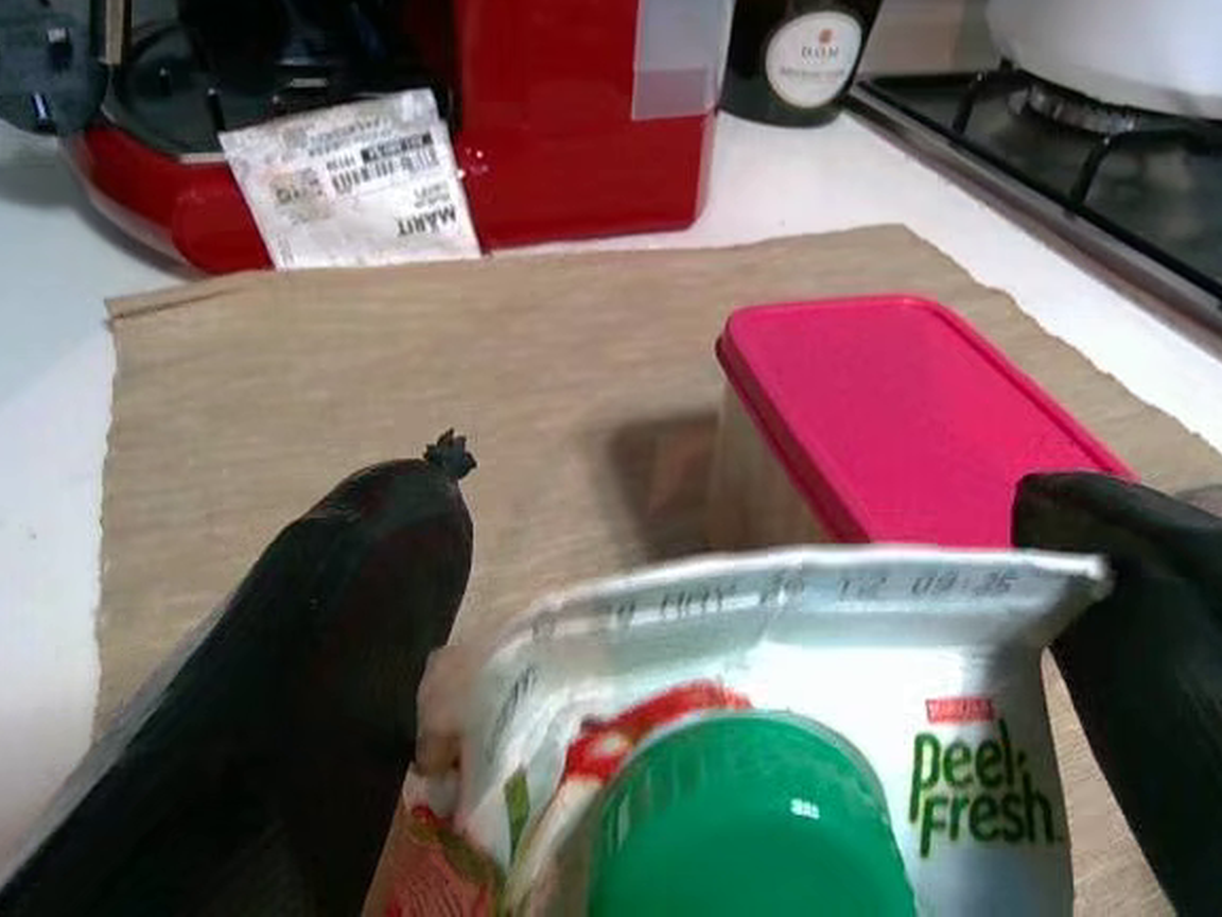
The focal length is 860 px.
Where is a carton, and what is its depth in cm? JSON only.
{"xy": [775, 748], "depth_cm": 6.8}
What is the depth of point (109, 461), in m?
0.217
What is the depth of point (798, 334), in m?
0.196
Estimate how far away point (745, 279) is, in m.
0.344
